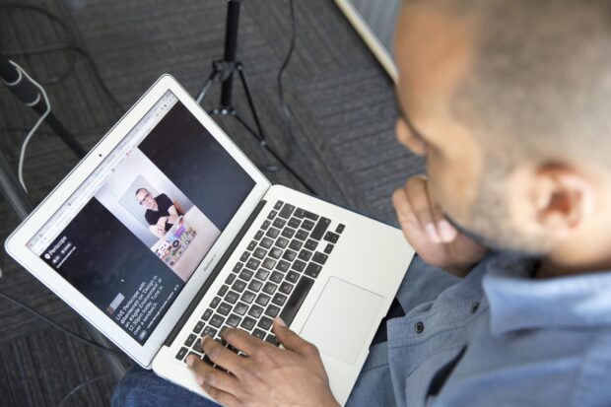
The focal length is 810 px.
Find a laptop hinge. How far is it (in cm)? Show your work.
Location: (213, 274)
Opposite edges: (166, 345), (264, 200)
Span in pixels = sqrt((264 - 166)^2 + (345 - 200)^2) = 175 px
Real span ≈ 24.6 cm
Depth = focal length * real span / span in pixels = 810 * 24.6 / 175 = 113.9 cm
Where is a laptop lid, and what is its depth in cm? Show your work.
Location: (141, 219)
Opposite edges: (80, 313), (210, 118)
Span in pixels = sqrt((210 - 80)^2 + (313 - 118)^2) = 234 px
Real span ≈ 32.3 cm
Depth = focal length * real span / span in pixels = 810 * 32.3 / 234 = 111.8 cm
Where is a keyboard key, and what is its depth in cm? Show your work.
Location: (296, 300)
Opposite edges: (284, 320), (307, 277)
Span in pixels = sqrt((307 - 284)^2 + (320 - 277)^2) = 49 px
Real span ≈ 7.2 cm
Depth = focal length * real span / span in pixels = 810 * 7.2 / 49 = 119.0 cm
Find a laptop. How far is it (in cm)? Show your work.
Location: (206, 246)
Opposite edges: (46, 199), (389, 303)
Span in pixels = sqrt((389 - 46)^2 + (303 - 199)^2) = 358 px
Real span ≈ 51.0 cm
Depth = focal length * real span / span in pixels = 810 * 51.0 / 358 = 115.4 cm
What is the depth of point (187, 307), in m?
1.159
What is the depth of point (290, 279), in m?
1.199
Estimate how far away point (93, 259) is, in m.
1.060
